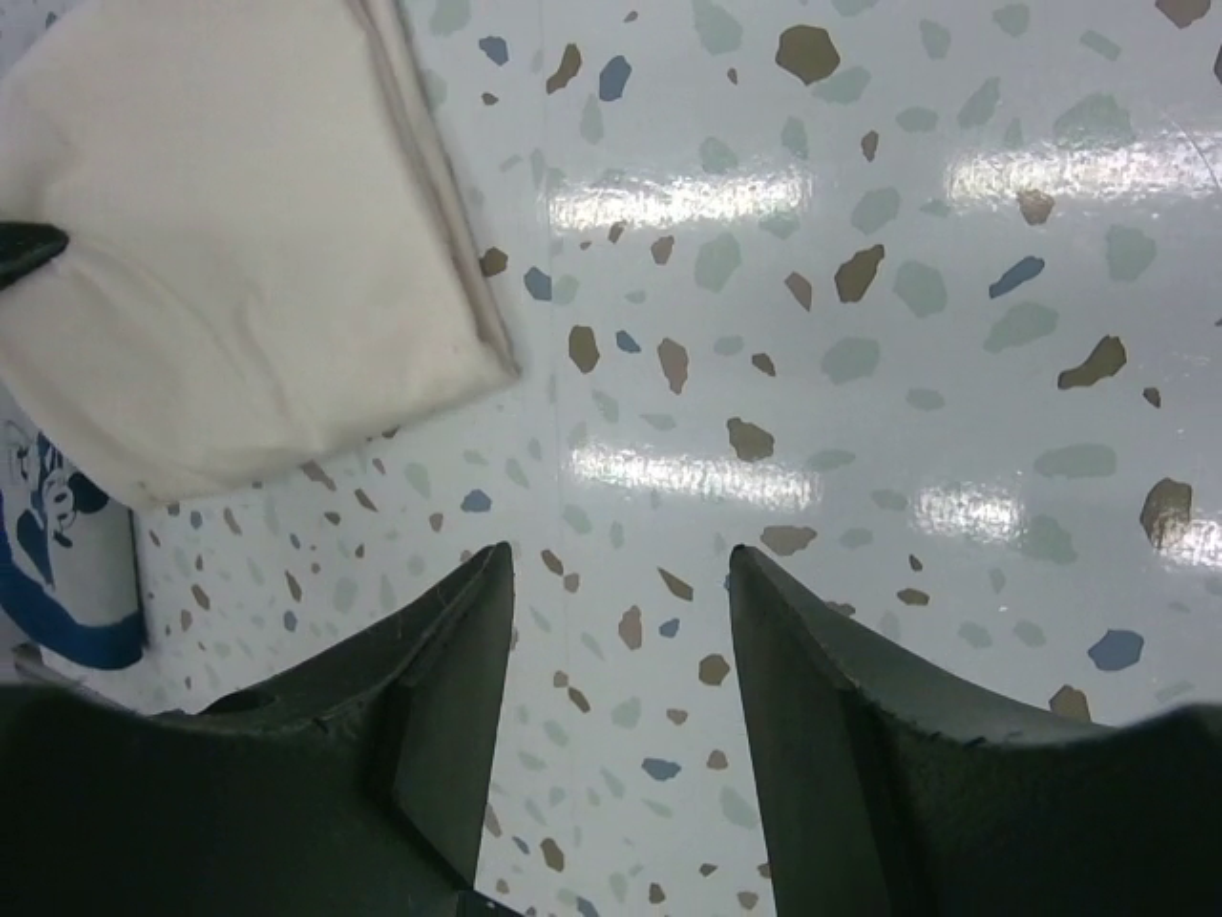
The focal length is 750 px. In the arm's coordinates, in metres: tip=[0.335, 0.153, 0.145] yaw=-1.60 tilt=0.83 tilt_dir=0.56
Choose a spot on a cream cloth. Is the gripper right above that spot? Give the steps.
Cream cloth: pixel (264, 297)
Where the gripper would land: (822, 452)
Offset right in the image ≈ -0.251 m
Offset up in the image ≈ 0.055 m
Image right, in the arm's axes = (cos(yaw), sin(yaw)) = (cos(-1.60), sin(-1.60)) = (-0.029, -1.000)
Image up, in the arm's axes = (-sin(yaw), cos(yaw)) = (1.000, -0.029)
Move = offset right · image right + offset up · image up = -0.251 · (-0.029, -1.000) + 0.055 · (1.000, -0.029) = (0.062, 0.249) m
Goal = tip + move = (0.335, 0.153) + (0.062, 0.249) = (0.397, 0.402) m
Length of the move = √(0.062² + 0.249²) = 0.257 m
Lined up (within 0.02 m)? 0.257 ≥ 0.02, so no
